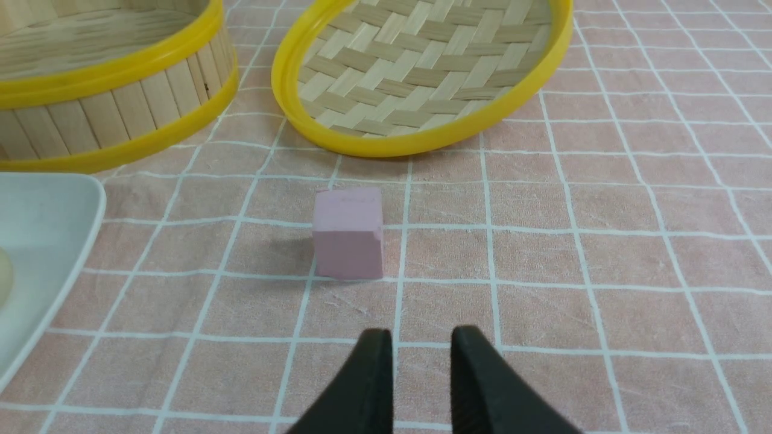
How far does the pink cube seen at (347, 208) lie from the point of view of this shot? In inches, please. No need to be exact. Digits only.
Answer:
11
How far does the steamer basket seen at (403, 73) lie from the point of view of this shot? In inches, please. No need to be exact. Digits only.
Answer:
17
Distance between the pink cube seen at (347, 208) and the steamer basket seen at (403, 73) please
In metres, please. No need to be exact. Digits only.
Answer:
0.18
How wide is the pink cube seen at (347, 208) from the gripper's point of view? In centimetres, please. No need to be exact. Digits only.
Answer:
3
